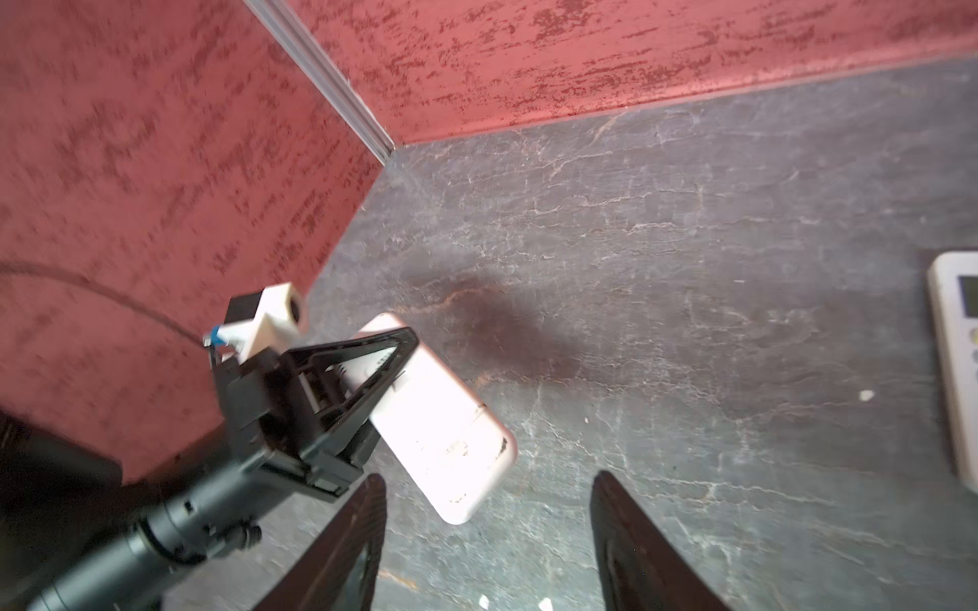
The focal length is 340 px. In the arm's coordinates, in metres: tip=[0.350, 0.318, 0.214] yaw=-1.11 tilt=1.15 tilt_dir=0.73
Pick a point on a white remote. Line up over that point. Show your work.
White remote: at (453, 446)
Going straight down, the gripper lands at: (626, 529)
Error right in the image ≈ -0.062 m
Error up in the image ≈ 0.034 m
Image right, in the arm's axes = (cos(yaw), sin(yaw)) = (cos(-1.11), sin(-1.11)) = (0.445, -0.896)
Image up, in the arm's axes = (-sin(yaw), cos(yaw)) = (0.896, 0.445)
Move = error right × image right + error up × image up = -0.062 × (0.445, -0.896) + 0.034 × (0.896, 0.445) = (0.003, 0.071) m
Target = tip + move = (0.350, 0.318) + (0.003, 0.071) = (0.353, 0.389) m
Distance to move = √(0.003² + 0.071²) = 0.071 m
Lined up already (within 0.02 m)? 0.071 ≥ 0.02, so no
